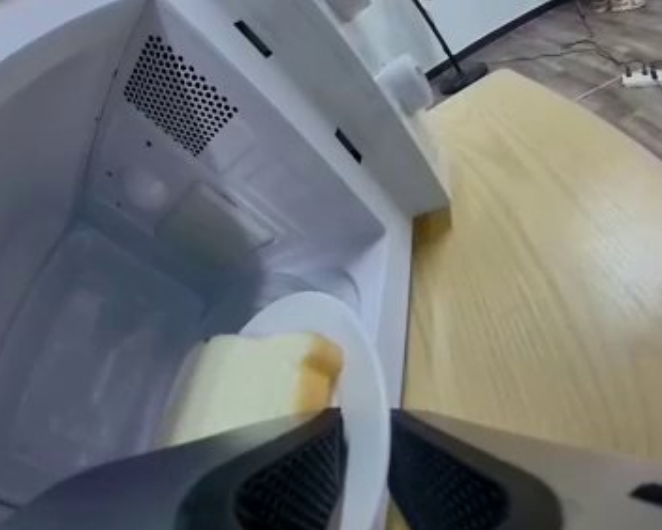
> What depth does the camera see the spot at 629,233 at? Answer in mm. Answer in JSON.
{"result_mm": 112}
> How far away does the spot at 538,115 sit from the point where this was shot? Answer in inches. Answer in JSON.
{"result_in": 8.1}
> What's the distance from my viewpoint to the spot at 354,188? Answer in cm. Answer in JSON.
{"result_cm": 16.0}
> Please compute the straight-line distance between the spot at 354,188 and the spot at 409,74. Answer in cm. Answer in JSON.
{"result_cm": 8.6}
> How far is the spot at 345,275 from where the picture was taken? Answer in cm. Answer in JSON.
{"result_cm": 18.9}
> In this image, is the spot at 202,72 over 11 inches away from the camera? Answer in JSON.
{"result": false}
